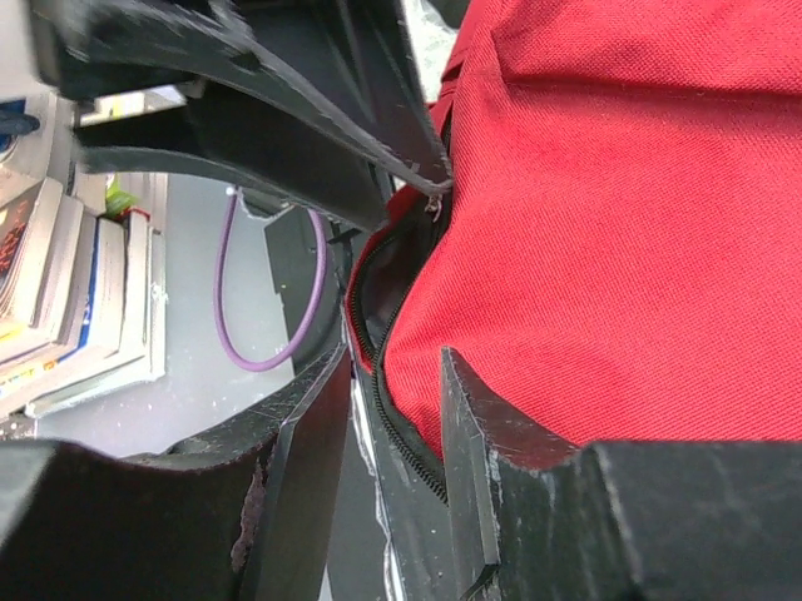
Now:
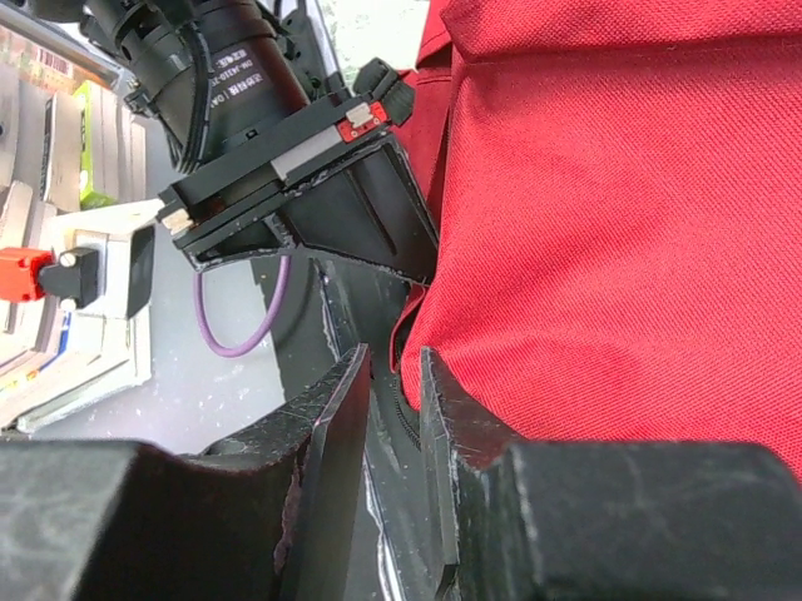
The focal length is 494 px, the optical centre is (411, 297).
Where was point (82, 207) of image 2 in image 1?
[107, 203]
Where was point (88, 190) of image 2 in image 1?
[114, 189]
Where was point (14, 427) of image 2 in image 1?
[22, 412]
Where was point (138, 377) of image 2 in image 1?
[152, 373]
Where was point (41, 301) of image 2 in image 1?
[65, 296]
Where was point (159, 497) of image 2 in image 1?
on the gripper
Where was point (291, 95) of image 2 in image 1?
moved
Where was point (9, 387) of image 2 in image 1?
[24, 375]
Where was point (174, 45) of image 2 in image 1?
hidden
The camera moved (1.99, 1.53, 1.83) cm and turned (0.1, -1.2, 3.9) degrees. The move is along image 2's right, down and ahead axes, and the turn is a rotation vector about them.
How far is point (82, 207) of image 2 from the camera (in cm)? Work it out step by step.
Match in image 1: (107, 203)
Lens distortion: small
With the camera's turn undone = (107, 203) rotated by (-0.1, 1.2, -3.9) degrees = (116, 225)
Disparity in x = 116 − 82 = 34 px
Pixels from centre = 116 − 411 = -295 px
Depth = (focal length × move right − pixels from centre × move ahead) / disparity = (494 × 1.99 − (-295) × 1.83) / 34 = (983.06 − (-539.85)) / 34 = 1522.91 / 34 = 44.8 cm
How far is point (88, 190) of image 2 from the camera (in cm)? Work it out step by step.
Match in image 1: (114, 189)
Lens distortion: small
With the camera's turn undone = (114, 189) rotated by (-0.1, 1.2, -3.9) degrees = (122, 211)
Disparity in x = 122 − 88 = 34 px
Pixels from centre = 122 − 411 = -289 px
Depth = (focal length × move right − pixels from centre × move ahead) / disparity = (494 × 1.99 − (-289) × 1.83) / 34 = (983.06 − (-528.87)) / 34 = 1511.93 / 34 = 44.5 cm
